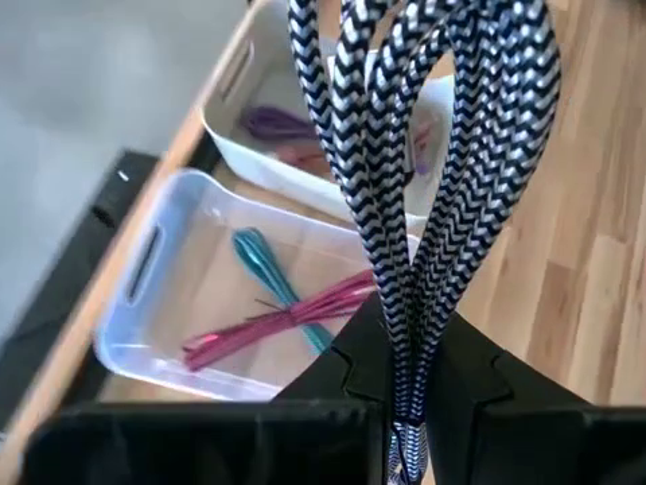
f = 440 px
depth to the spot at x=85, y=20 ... 1379 millimeters
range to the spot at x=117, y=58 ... 1353 millimeters
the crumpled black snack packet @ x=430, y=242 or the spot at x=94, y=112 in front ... no crumpled black snack packet in view
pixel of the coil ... x=403, y=344
